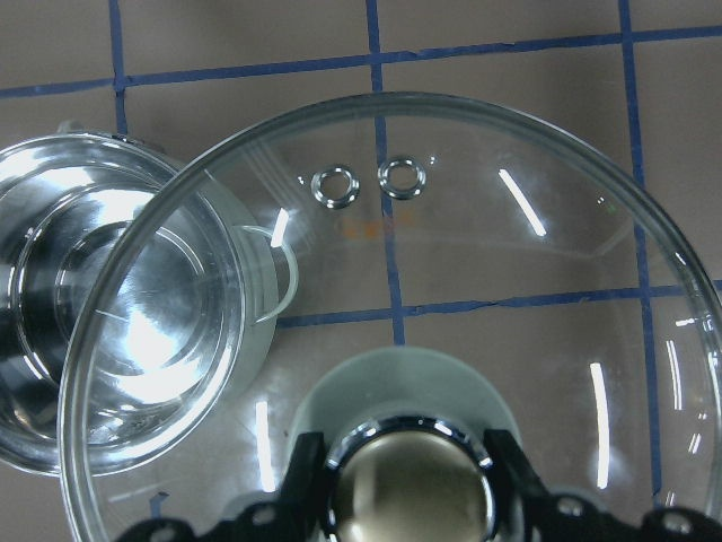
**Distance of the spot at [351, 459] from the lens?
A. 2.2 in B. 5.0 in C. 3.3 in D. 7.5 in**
B. 5.0 in

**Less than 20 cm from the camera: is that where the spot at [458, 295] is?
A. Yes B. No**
B. No

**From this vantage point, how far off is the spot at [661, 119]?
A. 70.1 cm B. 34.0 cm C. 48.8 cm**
C. 48.8 cm

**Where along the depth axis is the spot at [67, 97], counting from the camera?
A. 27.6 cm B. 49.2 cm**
B. 49.2 cm

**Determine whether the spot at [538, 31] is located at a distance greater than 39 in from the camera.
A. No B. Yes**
A. No

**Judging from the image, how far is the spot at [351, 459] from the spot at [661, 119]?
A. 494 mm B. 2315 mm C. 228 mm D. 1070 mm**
A. 494 mm

